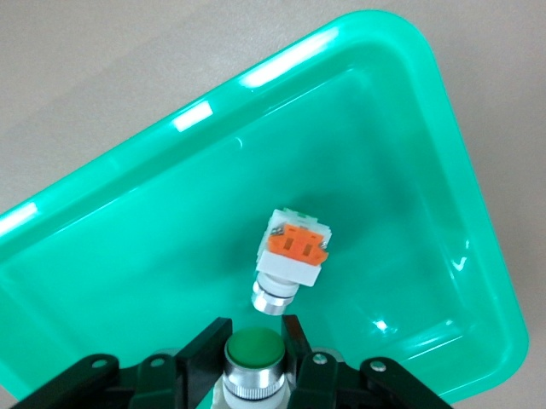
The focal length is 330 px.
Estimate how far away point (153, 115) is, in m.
0.199
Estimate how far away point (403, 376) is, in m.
0.106
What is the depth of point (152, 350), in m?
0.254
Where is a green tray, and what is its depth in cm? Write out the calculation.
Location: (401, 170)
Edge pixels: (16, 207), (485, 207)
Apparent span = 485 - 16 = 469 px
Actual span ≈ 27.1 cm
Distance = focal length * actual span / apparent span = 330 * 27.1 / 469 = 19.1 cm
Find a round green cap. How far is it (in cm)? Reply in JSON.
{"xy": [254, 350], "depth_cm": 14.0}
